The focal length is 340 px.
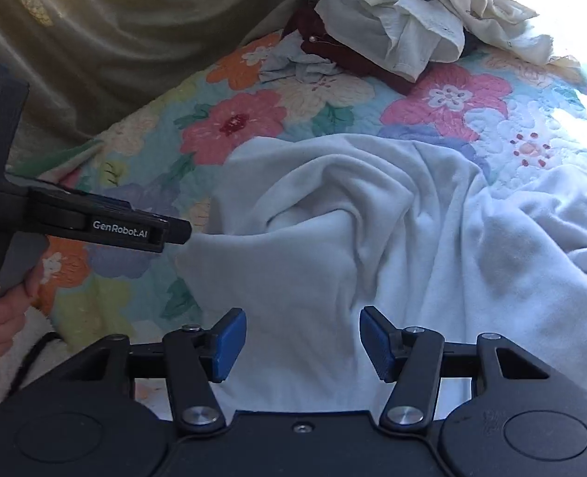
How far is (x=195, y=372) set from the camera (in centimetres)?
7.3

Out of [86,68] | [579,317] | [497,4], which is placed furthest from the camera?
[86,68]

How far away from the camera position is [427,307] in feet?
0.778

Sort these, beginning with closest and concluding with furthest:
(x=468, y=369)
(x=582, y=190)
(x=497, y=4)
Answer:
(x=468, y=369)
(x=582, y=190)
(x=497, y=4)

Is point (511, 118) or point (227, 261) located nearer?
point (227, 261)

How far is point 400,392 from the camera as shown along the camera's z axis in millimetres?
64

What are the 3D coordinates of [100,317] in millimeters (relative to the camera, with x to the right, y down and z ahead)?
(-217, 88, 340)

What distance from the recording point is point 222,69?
568 mm

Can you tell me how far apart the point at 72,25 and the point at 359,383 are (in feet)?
2.708

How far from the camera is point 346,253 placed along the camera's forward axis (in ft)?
0.823

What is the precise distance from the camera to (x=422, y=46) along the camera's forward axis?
384 mm

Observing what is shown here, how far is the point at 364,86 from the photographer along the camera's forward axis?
43.7 cm

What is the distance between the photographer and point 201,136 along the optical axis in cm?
47.7

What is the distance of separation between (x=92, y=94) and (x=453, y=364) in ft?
3.055

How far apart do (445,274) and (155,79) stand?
30.41 inches

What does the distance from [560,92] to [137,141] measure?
64.2 cm

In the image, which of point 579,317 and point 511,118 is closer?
point 579,317

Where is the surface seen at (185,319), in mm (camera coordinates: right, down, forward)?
(-104, 78, 318)

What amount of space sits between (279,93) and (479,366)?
1.589ft

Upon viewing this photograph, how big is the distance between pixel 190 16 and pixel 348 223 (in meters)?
0.652

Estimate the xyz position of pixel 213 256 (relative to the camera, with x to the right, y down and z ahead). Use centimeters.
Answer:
(-6.1, 1.4, 26.3)

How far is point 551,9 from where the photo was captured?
0.458 meters
